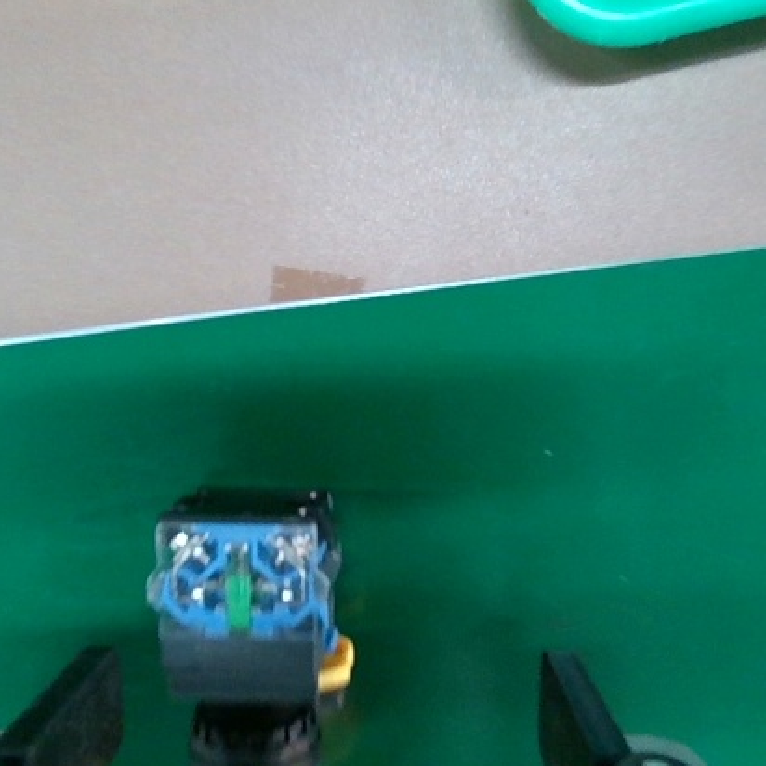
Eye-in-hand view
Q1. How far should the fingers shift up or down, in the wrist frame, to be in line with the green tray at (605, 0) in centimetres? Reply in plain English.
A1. Move 16.5 cm up.

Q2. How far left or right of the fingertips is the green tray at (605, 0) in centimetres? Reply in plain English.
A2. About 7.1 cm to the right, I think.

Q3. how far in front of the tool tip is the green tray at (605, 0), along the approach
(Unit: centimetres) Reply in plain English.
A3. Close to 4.7 cm.

